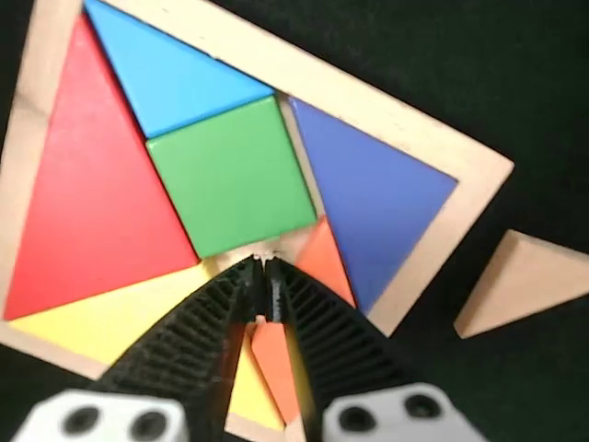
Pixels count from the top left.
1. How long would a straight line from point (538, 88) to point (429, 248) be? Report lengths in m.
It's about 0.048 meters.
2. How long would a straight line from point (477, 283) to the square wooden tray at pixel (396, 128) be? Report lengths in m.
It's about 0.055 meters.
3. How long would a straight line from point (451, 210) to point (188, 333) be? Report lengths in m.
It's about 0.074 meters.
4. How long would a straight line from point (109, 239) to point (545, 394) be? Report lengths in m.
It's about 0.145 meters.
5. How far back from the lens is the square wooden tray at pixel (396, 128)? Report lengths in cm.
Maybe 10.4 centimeters.
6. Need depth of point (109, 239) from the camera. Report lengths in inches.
That's 4.6 inches.
